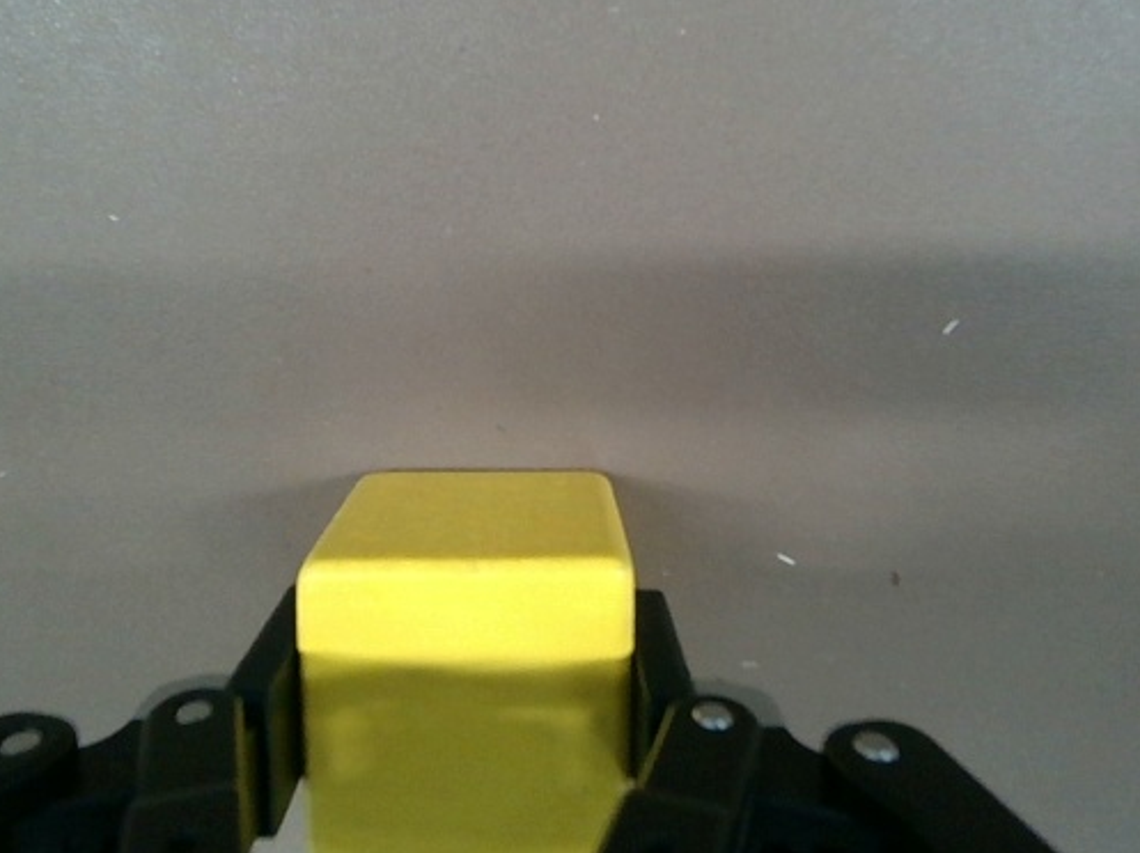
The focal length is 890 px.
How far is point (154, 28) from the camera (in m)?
0.160
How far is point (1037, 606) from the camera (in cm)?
17.8
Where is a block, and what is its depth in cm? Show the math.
Pixel: (466, 624)
Endpoints: (301, 667), (631, 667)
Size in pixels = 631 − 301 = 330 px
True size ≈ 5.0 cm
Distance = focal length × true size / size in pixels = 890 × 5.0 / 330 = 13.5 cm
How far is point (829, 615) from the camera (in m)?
0.179
